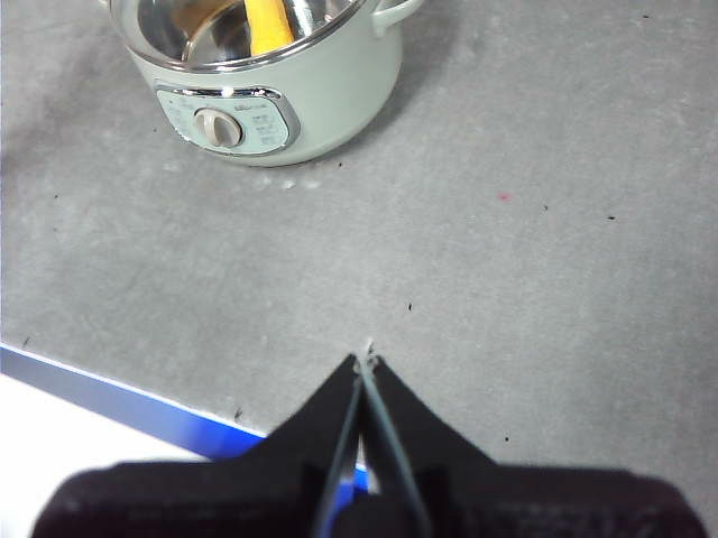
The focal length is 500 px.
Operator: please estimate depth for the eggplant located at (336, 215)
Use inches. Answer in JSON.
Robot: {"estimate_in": null}
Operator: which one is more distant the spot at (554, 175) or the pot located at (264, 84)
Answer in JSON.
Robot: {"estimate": "spot at (554, 175)"}
